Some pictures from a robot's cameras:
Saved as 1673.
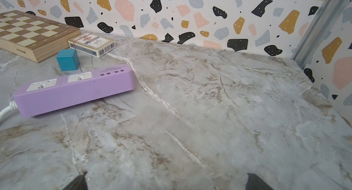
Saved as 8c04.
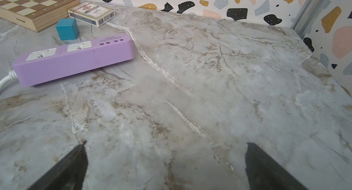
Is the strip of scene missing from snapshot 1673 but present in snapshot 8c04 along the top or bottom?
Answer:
Bottom
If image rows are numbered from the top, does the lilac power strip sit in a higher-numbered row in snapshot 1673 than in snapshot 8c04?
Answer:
Yes
